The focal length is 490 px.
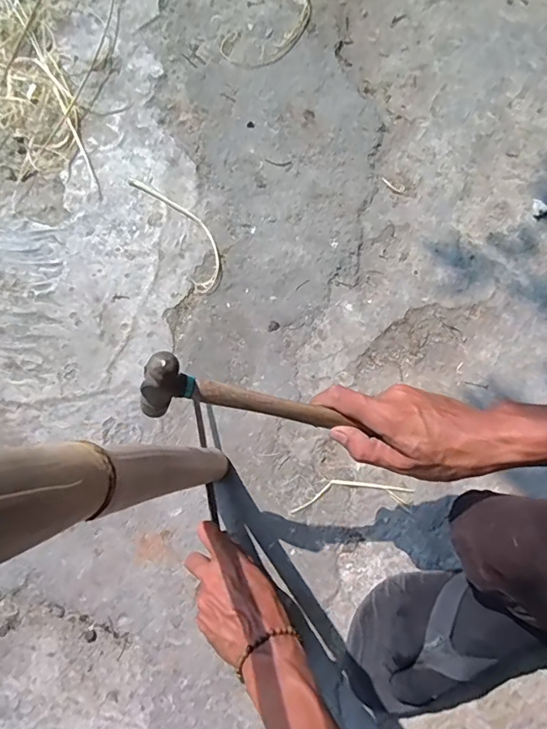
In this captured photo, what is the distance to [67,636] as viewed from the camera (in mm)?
556

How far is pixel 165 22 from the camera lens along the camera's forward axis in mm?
724

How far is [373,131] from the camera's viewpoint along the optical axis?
0.684 m

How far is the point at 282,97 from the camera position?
0.696m

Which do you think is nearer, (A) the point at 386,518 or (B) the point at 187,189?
(A) the point at 386,518

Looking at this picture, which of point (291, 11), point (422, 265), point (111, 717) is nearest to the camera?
point (111, 717)

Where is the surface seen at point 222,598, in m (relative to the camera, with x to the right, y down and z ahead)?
(-0.049, 0.227, 0.476)

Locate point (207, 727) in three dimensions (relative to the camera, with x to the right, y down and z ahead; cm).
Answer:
(-7.1, 38.8, 52.5)

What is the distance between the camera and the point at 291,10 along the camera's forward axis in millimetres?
720

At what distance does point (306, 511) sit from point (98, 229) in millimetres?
451

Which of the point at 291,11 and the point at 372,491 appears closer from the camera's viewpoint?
the point at 372,491

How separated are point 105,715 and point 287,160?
70.4cm

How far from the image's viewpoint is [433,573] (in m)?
0.558

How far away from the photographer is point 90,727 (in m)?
0.533

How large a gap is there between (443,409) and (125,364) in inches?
15.33

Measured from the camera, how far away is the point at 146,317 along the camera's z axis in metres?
0.627

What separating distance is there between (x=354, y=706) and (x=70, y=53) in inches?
36.14

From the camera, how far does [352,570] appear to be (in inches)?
22.35

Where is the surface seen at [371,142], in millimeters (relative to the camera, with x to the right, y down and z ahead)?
(135, -308, 680)

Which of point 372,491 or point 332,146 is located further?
point 332,146

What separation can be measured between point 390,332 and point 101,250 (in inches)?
15.34

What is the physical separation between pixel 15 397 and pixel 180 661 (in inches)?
14.46

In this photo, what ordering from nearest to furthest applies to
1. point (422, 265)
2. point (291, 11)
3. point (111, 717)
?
point (111, 717), point (422, 265), point (291, 11)
